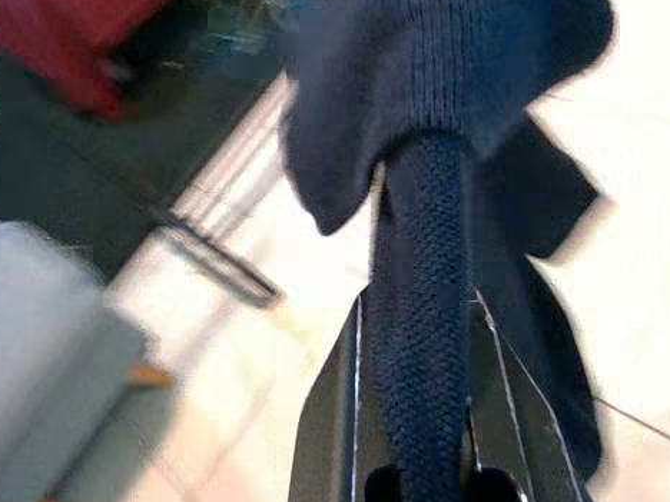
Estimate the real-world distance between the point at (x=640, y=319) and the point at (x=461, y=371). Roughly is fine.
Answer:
The distance separating the point at (x=640, y=319) and the point at (x=461, y=371) is roughly 99 cm.
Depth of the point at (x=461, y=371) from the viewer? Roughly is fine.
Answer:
As far as I can tell, the point at (x=461, y=371) is 7 cm from the camera.
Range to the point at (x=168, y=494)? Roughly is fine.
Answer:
The camera sees the point at (x=168, y=494) at a depth of 116 cm.
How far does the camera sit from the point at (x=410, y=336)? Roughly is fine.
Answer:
The distance between the lens and the point at (x=410, y=336) is 7 cm.
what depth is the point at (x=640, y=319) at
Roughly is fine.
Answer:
The depth of the point at (x=640, y=319) is 93 cm.
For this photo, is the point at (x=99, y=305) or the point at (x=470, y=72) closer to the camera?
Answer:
In the comparison between the point at (x=99, y=305) and the point at (x=470, y=72), the closer to the camera is the point at (x=470, y=72).
